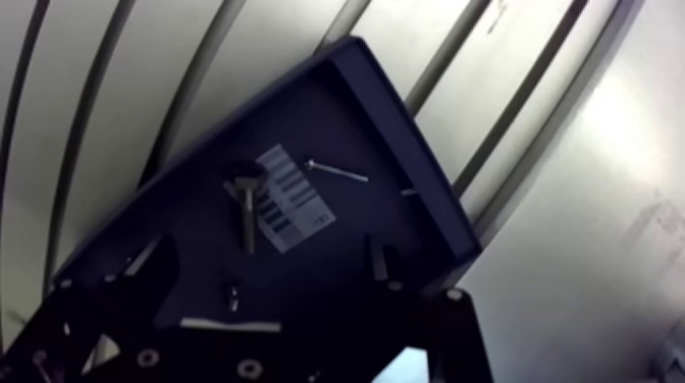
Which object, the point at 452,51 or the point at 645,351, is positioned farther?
the point at 645,351

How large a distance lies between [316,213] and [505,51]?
0.13 meters

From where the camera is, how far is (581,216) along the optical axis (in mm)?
214

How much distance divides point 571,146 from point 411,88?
3.96 inches

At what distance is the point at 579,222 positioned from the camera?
0.22 m

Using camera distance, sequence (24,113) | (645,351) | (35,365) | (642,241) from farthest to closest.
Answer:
(645,351), (642,241), (24,113), (35,365)

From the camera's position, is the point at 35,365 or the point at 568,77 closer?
the point at 35,365

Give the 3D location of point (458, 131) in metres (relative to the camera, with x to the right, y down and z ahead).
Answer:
(0.063, -0.037, 0.196)

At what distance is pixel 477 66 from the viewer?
18.2 centimetres

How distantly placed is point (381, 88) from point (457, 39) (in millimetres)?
61

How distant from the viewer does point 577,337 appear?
0.27 meters

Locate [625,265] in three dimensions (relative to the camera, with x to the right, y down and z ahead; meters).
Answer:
(0.222, 0.049, 0.240)

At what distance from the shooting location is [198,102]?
0.18 metres

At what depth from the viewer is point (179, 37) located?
161 mm

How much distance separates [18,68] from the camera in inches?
6.07

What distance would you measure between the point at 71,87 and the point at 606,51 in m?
0.29

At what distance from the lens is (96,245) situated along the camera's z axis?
192 millimetres

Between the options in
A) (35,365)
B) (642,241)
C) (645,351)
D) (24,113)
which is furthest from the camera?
(645,351)

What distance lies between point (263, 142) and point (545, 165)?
15.3 cm

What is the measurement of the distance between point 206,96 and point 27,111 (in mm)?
112

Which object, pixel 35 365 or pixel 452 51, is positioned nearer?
pixel 35 365

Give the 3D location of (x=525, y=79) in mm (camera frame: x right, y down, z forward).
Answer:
(103, -67, 190)

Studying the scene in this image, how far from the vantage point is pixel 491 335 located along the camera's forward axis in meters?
0.25
